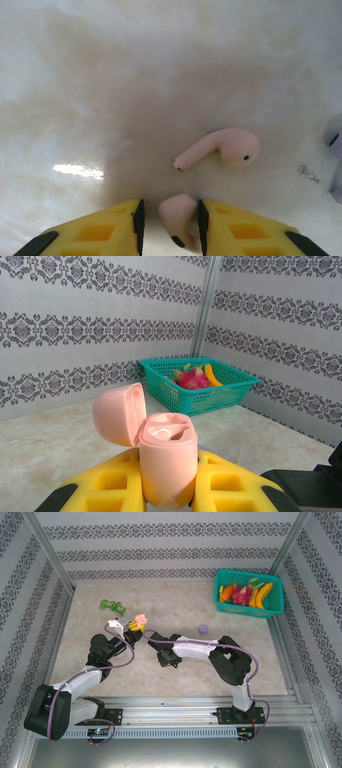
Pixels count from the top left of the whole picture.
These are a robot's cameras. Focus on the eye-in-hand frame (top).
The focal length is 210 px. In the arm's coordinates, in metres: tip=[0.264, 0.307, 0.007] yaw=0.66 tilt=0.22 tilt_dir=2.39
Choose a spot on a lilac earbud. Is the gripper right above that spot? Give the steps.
Lilac earbud: pixel (336, 136)
Going straight down, the gripper lands at: (172, 209)
Offset right in the image: about 0.065 m
Offset up in the image: about 0.035 m
Image right, in the arm's axes = (cos(yaw), sin(yaw)) = (cos(0.66), sin(0.66)) = (0.790, 0.613)
Image up, in the arm's axes = (-sin(yaw), cos(yaw)) = (-0.613, 0.790)
Move = offset right * image right + offset up * image up = 0.065 * (0.790, 0.613) + 0.035 * (-0.613, 0.790) = (0.030, 0.067) m
Target = tip + move = (0.264, 0.307) + (0.030, 0.067) = (0.294, 0.374) m
Distance to move = sqrt(0.030^2 + 0.067^2) = 0.073 m
Lined up (within 0.02 m)? 0.073 >= 0.02, so no
